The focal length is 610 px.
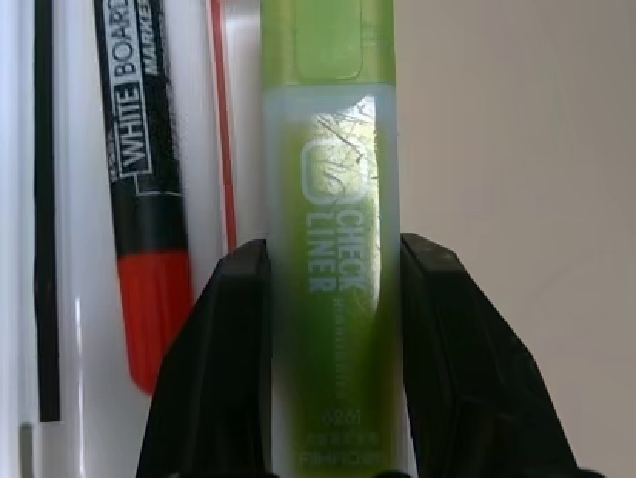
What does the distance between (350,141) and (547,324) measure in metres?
0.072

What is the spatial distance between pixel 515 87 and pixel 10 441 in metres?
0.149

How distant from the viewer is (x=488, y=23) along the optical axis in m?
0.162

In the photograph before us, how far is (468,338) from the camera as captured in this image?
0.291 ft

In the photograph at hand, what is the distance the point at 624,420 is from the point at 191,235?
0.360 feet

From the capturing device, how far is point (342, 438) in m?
0.107

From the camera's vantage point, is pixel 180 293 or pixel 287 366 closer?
pixel 287 366

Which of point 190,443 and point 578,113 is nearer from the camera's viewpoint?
point 190,443

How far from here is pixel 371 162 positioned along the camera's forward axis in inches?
4.26

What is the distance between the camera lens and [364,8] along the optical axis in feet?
0.355

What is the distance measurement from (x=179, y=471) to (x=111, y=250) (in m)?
0.093

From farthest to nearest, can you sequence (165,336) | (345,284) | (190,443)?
(165,336) → (345,284) → (190,443)

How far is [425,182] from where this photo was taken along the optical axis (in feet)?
0.507

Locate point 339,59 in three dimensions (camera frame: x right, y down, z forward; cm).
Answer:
(0.4, -3.2, 10.7)

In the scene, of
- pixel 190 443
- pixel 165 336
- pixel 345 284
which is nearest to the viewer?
pixel 190 443

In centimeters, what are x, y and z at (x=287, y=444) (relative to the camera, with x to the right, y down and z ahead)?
(-0.5, 3.6, 10.8)

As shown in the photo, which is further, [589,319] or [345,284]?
[589,319]

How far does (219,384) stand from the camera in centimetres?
8.0

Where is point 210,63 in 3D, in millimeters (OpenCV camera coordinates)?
(-29, -47, 162)

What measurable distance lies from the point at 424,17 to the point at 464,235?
6.0cm

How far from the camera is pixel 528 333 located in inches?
5.74

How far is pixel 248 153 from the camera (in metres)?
0.156

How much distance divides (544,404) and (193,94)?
0.118 metres
